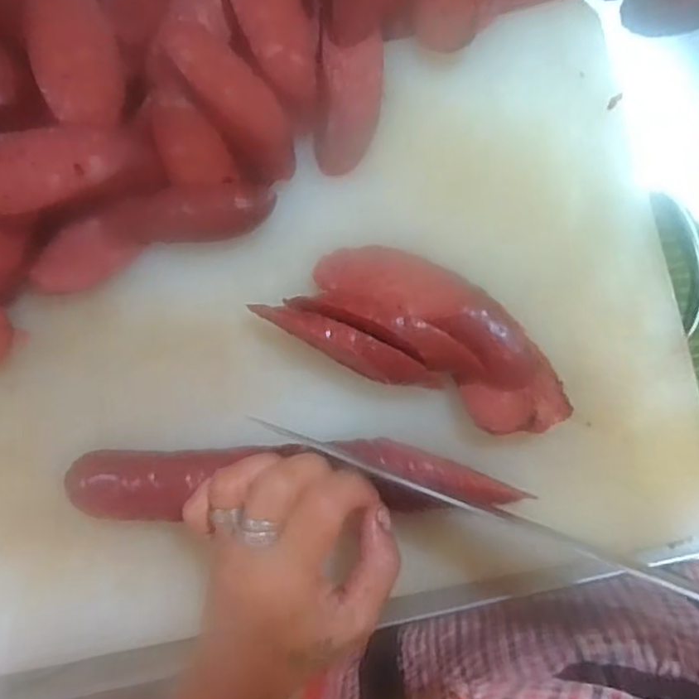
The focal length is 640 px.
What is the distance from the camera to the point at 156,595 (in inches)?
13.44

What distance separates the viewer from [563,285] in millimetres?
338

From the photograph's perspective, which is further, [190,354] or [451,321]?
[190,354]

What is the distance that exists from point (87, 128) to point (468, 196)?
0.641 feet

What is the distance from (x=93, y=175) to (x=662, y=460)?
0.321 metres

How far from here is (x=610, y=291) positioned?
0.336m

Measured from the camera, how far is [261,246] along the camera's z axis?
0.356 m

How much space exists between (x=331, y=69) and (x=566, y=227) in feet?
0.494

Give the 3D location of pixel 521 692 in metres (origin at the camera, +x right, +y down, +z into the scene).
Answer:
(0.068, 0.135, 0.253)

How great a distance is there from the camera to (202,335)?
0.352 m

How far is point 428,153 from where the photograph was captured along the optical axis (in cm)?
34.6

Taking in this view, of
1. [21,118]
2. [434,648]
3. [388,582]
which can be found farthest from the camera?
[434,648]

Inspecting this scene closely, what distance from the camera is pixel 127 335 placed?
1.161 feet

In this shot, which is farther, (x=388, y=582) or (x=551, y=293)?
(x=551, y=293)

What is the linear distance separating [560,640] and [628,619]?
36 mm

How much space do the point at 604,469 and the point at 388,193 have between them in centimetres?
18.2

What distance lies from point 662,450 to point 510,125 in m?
0.189

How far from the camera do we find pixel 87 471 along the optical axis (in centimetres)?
32.8

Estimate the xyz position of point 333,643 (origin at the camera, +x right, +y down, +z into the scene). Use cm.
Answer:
(-0.7, 13.0, 28.6)

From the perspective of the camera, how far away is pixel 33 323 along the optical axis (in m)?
0.353

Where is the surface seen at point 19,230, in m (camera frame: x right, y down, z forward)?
(-0.171, -0.062, 0.334)

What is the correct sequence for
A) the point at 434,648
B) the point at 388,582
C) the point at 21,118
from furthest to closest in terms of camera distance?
1. the point at 434,648
2. the point at 21,118
3. the point at 388,582
